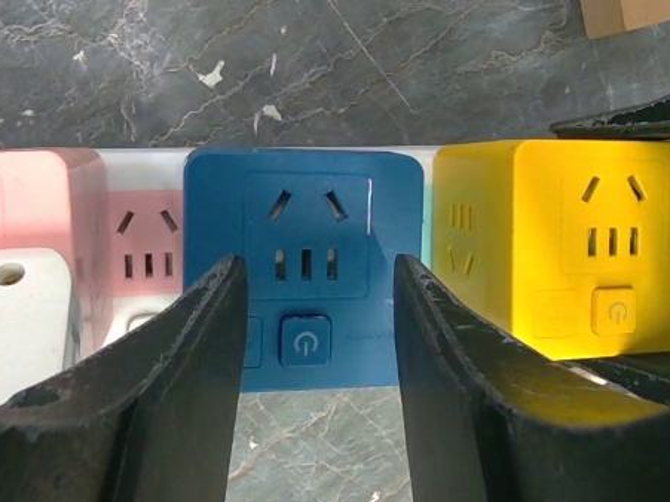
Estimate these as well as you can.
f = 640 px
Is the blue plug at [312, 211] within a 0.034 metres straight-line reach from the fingertips of the gripper? Reply YES or NO.
YES
Quick one: in the image, is the blue plug at [312, 211] right of the yellow plug at [566, 216] or left of it?
left
